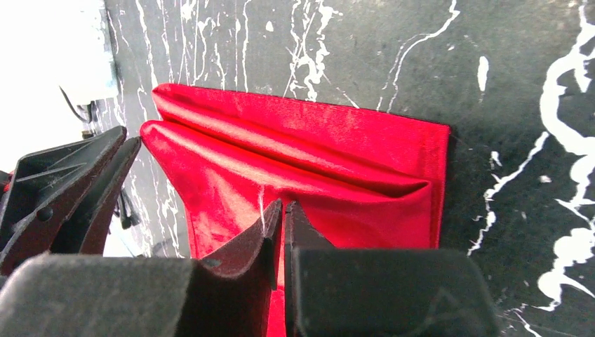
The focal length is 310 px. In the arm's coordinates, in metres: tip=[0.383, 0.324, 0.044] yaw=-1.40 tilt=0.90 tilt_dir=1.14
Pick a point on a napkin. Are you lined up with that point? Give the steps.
Napkin: pixel (309, 161)
Going straight down, the gripper lands at: (318, 190)
Offset right in the picture ≈ 0.000 m
Offset up in the picture ≈ 0.019 m
Picture right, in the arm's axes = (cos(yaw), sin(yaw)) = (cos(-1.40), sin(-1.40)) = (0.170, -0.985)
Picture up, in the arm's axes = (-sin(yaw), cos(yaw)) = (0.985, 0.170)
Move = offset right * picture right + offset up * picture up = 0.000 * (0.170, -0.985) + 0.019 * (0.985, 0.170) = (0.019, 0.003) m
Target = tip + move = (0.383, 0.324) + (0.019, 0.003) = (0.402, 0.327) m
Length of the move = sqrt(0.019^2 + 0.003^2) = 0.019 m
Lined up (within 0.02 m)? 0.019 < 0.02, so yes
